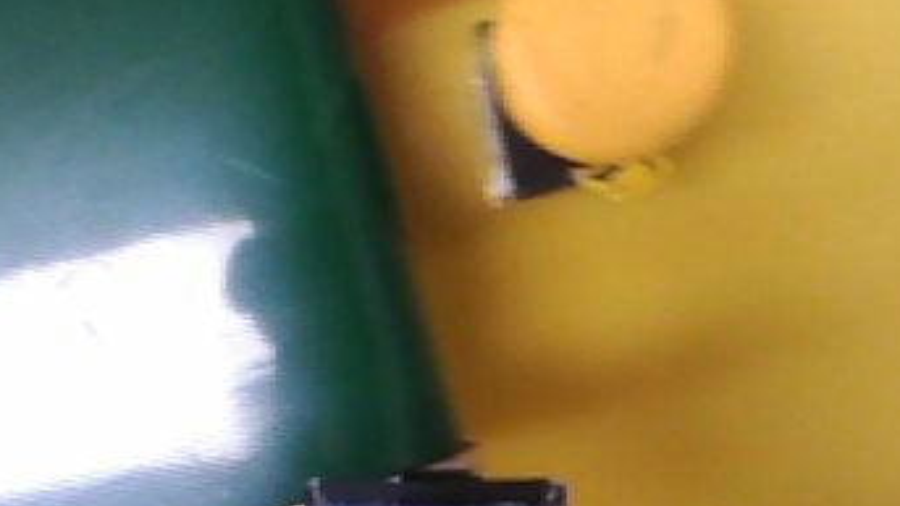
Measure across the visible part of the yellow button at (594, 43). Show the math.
Actual size ≈ 3.8 cm
Opposite edges: (494, 43), (733, 43)
Apparent size = 733 − 494 = 239 px
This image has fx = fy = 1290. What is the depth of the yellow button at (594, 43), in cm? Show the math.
Distance from the camera = focal length × actual size ÷ apparent size = 1290 × 3.8 ÷ 239 = 20.5 cm
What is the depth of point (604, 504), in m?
0.28
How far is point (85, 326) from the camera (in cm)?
20.7
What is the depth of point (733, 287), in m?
0.28
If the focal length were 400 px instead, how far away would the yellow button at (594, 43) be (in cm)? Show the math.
Distance from the camera = focal length × actual size ÷ apparent size = 400 × 3.8 ÷ 239 = 6.4 cm
